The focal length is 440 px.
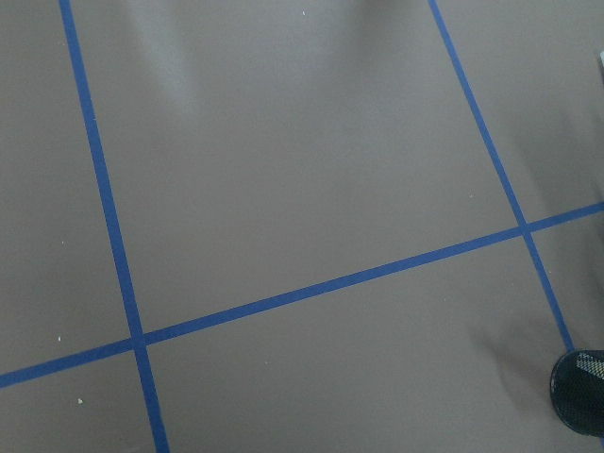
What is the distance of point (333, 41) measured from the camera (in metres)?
0.481

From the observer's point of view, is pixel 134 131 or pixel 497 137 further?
pixel 497 137

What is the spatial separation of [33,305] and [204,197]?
169mm

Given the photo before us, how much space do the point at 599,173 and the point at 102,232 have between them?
0.541 metres

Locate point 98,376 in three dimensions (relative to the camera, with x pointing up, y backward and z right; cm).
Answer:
(-12.2, -36.2, -16.8)

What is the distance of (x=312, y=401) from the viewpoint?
1.277 feet

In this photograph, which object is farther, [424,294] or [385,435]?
[424,294]

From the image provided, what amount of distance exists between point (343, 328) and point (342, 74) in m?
0.268

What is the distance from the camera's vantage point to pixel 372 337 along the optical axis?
413mm

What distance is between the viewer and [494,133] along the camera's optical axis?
492mm

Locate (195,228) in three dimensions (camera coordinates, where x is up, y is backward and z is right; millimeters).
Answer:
(0, -405, -98)

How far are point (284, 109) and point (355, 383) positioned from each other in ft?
0.907

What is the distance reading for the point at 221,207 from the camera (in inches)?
16.31

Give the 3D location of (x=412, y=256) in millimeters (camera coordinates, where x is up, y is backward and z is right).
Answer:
(-28, -439, 111)

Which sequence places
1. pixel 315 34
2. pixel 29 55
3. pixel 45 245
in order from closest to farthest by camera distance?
pixel 45 245
pixel 29 55
pixel 315 34

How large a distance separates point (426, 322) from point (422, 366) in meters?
0.042

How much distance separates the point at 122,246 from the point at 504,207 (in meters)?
0.389

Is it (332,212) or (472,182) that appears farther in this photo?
(472,182)

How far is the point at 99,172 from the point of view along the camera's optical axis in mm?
401

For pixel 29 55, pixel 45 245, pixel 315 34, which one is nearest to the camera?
pixel 45 245

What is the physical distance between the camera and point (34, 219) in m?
0.380

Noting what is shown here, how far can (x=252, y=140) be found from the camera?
43.6cm

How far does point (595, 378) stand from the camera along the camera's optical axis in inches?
15.93
